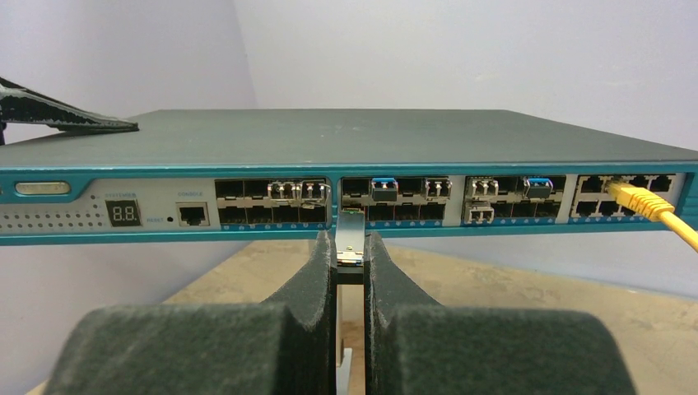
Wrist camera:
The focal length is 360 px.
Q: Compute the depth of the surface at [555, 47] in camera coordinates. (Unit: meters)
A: 0.487 m.
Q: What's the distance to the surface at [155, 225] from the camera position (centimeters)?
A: 18.7 cm.
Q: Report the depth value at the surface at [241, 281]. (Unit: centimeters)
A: 66.4 cm.
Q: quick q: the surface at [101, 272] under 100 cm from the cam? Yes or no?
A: Yes.
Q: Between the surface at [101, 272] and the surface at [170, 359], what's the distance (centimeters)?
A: 66.5 cm.
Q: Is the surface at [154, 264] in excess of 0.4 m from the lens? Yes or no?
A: Yes.
